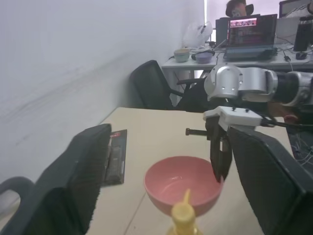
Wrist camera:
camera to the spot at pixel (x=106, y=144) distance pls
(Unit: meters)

0.094

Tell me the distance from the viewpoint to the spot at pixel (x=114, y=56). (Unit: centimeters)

93.2

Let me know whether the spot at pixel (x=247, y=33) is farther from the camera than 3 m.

no

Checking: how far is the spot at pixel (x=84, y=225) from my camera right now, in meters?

0.070

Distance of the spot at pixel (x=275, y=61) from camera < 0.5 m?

no

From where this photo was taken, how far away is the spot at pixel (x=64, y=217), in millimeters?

65

